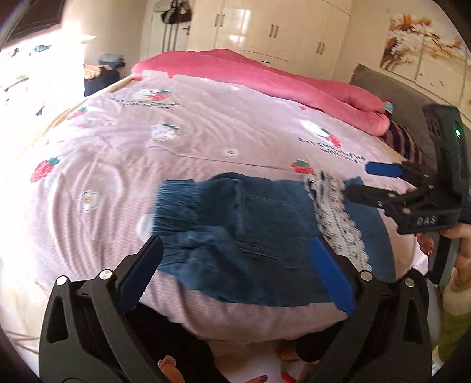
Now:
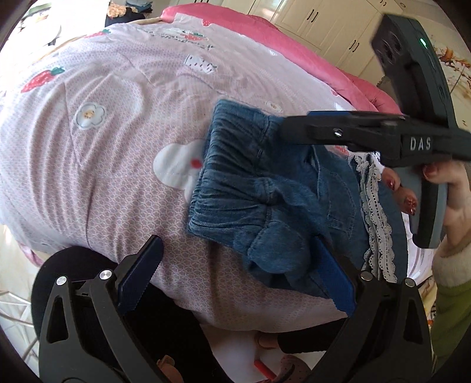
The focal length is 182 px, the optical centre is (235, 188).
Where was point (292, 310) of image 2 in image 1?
[259, 319]
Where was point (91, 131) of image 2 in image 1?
[93, 212]
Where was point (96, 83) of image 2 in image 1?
[87, 172]
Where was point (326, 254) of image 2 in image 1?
on the gripper
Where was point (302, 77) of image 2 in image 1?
[266, 105]
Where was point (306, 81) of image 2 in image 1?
[271, 107]
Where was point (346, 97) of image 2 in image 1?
[316, 107]
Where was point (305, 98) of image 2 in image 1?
[266, 128]
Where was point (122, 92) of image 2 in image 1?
[106, 177]
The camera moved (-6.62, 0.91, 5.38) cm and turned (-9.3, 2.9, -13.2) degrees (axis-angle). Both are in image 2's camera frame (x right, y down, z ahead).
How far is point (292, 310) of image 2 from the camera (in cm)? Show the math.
Match in image 1: (259, 319)
Lens distortion: too large to triangulate
Depth ≈ 13.3 cm
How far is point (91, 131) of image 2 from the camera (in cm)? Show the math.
Match in image 1: (93, 212)
Lens distortion: too large to triangulate
Depth ≈ 11.4 cm
